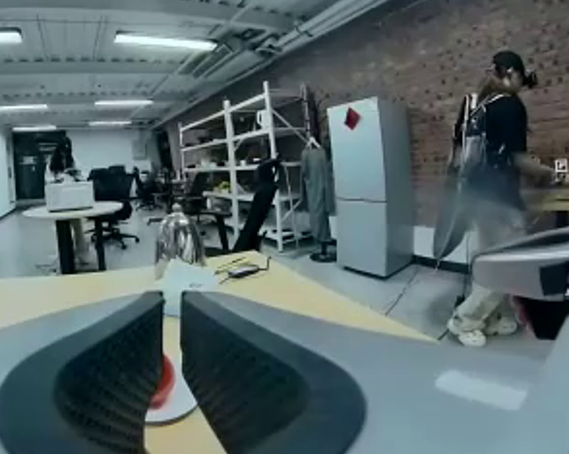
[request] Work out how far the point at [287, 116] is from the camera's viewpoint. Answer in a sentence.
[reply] The range from the camera to the point at [287, 116] is 389.1 centimeters.
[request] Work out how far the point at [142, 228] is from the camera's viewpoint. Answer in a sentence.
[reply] The range from the camera to the point at [142, 228] is 455.5 centimeters.
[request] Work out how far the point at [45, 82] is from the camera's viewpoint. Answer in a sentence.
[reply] The range from the camera to the point at [45, 82] is 317.9 centimeters.
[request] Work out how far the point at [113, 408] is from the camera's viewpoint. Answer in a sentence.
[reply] The range from the camera to the point at [113, 408] is 7.3 centimeters.
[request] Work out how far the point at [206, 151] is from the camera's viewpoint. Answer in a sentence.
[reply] The range from the camera to the point at [206, 151] is 509.1 centimeters.
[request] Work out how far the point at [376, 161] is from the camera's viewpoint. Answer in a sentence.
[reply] The range from the camera to the point at [376, 161] is 249.2 centimeters.
